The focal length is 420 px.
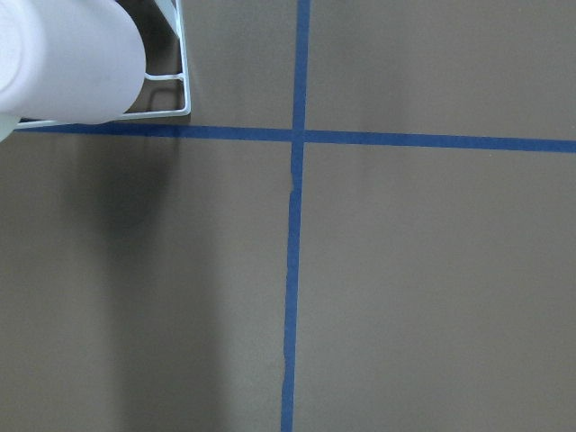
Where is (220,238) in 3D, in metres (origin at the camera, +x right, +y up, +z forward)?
(-0.056, -0.019, 0.337)

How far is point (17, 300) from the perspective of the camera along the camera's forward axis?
33.5cm

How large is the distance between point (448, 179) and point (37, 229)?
33.4 centimetres

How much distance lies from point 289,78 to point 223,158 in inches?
3.24

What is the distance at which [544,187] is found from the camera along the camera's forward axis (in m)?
0.343

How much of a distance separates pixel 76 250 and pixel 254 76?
0.653ft

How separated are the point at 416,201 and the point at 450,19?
147 millimetres

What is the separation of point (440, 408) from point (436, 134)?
230 millimetres

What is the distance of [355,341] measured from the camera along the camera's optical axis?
346 mm

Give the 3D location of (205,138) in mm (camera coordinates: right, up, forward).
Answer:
(-66, 61, 331)

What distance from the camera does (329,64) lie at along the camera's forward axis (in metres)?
0.330

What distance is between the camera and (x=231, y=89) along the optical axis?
1.079ft

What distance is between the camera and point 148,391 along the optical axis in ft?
1.127

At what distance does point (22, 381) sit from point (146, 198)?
0.598 feet

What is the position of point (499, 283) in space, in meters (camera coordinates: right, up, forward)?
(0.175, -0.057, 0.347)

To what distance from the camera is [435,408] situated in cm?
35.2

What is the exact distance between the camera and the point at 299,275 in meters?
0.341

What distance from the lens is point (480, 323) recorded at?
349 mm
